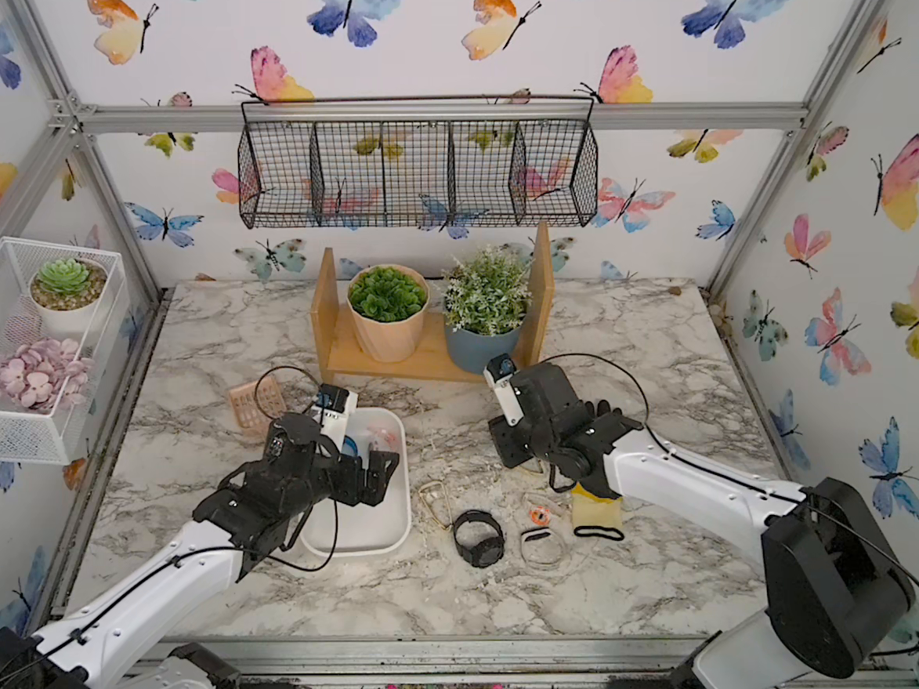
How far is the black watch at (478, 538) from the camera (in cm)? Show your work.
Edges: (478, 509), (478, 568)
Actual span ≈ 8.9 cm
Span in pixels = 568 − 509 = 59 px
Focal length ≈ 590 px
Distance = focal length × actual span / span in pixels = 590 × 8.9 / 59 = 89.0 cm
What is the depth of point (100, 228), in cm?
107.7
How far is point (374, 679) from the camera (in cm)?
78.2
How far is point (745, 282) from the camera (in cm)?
120.1
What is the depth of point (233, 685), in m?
0.677
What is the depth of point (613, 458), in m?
0.610
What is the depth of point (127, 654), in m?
0.459
